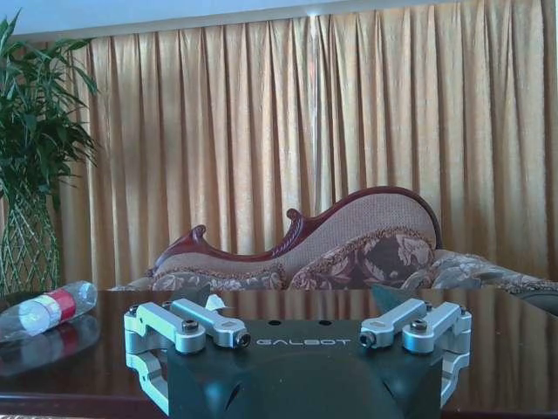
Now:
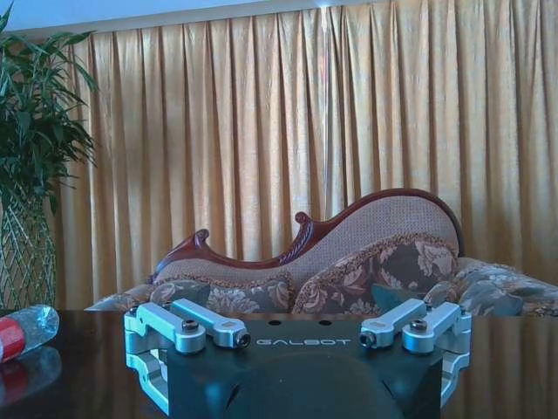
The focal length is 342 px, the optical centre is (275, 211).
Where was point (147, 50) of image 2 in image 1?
[144, 54]
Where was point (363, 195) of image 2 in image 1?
[349, 192]
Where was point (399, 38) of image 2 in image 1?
[384, 46]
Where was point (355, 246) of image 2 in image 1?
[342, 239]
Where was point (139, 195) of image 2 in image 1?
[137, 193]
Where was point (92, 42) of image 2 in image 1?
[91, 45]
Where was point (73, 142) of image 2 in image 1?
[75, 143]
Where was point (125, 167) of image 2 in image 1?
[123, 166]
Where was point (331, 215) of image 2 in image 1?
[320, 211]
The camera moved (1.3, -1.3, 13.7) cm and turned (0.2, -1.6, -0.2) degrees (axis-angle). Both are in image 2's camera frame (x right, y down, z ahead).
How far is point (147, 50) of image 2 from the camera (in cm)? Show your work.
Same point in image 1: (144, 54)
Lens distortion: small
Corrected for the turn = (144, 54) rotated by (-0.2, 1.6, 0.2) degrees = (156, 57)
Shift in x = 156 - 147 = 9 px, too small to triangulate
Depth ≈ 249.6 cm
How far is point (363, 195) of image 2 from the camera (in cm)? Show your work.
Same point in image 1: (349, 192)
Lens distortion: small
Corrected for the turn = (349, 192) rotated by (-0.2, 1.6, 0.2) degrees = (359, 193)
Shift in x = 359 - 363 = -4 px, too small to triangulate
Depth ≈ 231.8 cm
